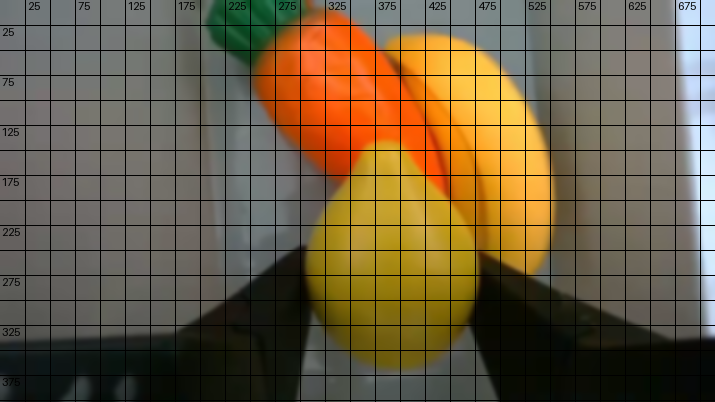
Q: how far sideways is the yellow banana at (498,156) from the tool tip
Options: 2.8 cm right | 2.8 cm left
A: 2.8 cm right
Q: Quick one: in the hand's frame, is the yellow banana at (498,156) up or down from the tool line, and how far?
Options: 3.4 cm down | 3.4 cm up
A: 3.4 cm up
